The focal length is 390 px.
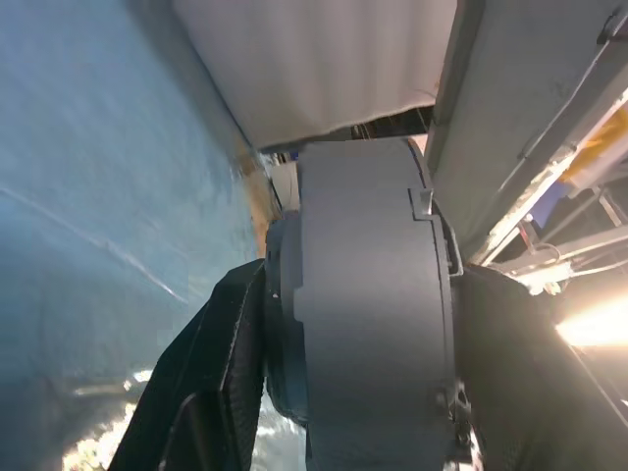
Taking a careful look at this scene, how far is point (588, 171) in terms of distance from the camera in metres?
0.66

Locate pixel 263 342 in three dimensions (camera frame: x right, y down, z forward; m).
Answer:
(-0.011, 0.023, 0.085)

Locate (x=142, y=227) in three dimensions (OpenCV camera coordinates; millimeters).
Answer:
(-112, -8, 249)

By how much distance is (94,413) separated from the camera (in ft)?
0.49

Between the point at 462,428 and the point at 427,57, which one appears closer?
the point at 462,428

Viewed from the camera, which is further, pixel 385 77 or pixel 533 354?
pixel 385 77

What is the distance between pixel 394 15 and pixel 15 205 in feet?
2.19

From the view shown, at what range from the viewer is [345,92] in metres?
0.80

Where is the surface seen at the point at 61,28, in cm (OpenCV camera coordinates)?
(-15.4, -12.9, 23.0)

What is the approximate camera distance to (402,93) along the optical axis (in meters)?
0.85

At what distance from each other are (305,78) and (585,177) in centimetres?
54.0

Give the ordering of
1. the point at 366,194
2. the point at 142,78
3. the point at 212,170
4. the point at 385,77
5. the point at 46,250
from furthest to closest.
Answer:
the point at 385,77 → the point at 212,170 → the point at 142,78 → the point at 46,250 → the point at 366,194

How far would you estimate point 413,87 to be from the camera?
0.84 metres

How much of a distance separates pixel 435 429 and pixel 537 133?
0.53m

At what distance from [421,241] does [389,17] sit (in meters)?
0.69

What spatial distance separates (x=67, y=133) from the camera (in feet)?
0.65

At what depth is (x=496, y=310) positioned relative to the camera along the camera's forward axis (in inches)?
2.93

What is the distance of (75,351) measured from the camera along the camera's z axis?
151mm

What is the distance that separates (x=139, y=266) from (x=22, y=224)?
8.3 cm

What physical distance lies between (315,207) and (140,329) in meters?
0.16

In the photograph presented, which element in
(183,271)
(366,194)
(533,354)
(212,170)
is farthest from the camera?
(212,170)

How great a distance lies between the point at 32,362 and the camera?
0.427ft

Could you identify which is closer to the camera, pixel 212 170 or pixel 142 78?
pixel 142 78
